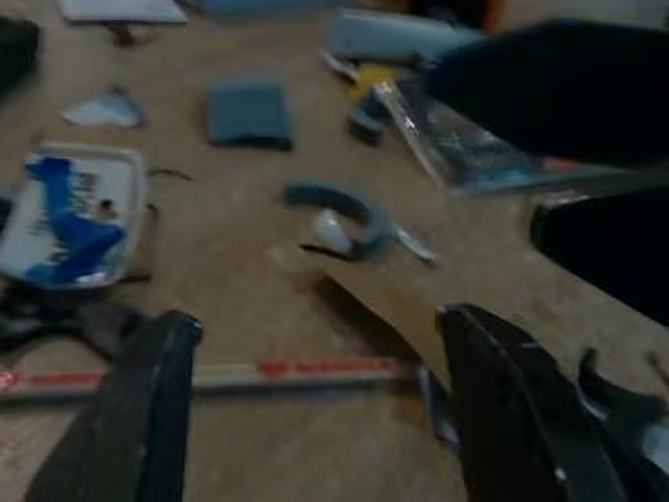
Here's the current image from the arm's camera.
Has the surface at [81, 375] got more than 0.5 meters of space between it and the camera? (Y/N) N
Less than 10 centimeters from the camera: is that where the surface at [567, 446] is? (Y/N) Y
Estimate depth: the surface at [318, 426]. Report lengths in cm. 27.2 centimeters
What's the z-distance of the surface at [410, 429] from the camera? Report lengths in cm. 27.3 centimeters
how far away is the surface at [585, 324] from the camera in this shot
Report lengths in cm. 34.8 centimeters
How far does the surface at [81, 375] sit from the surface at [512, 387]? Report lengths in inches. 8.6 inches
